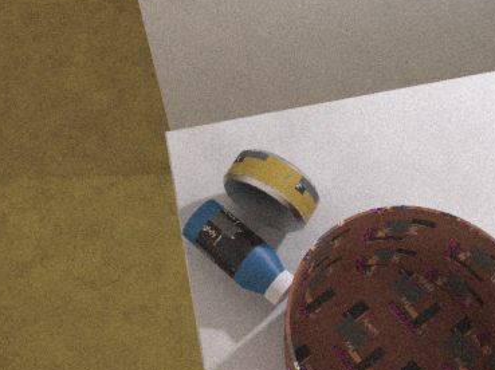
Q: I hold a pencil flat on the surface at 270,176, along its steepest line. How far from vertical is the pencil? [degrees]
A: Approximately 88°
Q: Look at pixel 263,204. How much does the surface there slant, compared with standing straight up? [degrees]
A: Approximately 0°
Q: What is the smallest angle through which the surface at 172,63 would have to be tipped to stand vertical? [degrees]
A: Approximately 0°
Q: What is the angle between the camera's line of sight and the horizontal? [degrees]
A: Approximately 65°
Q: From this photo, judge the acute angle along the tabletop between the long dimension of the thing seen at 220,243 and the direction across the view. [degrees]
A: Approximately 42°
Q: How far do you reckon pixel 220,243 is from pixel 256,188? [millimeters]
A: Approximately 60 mm
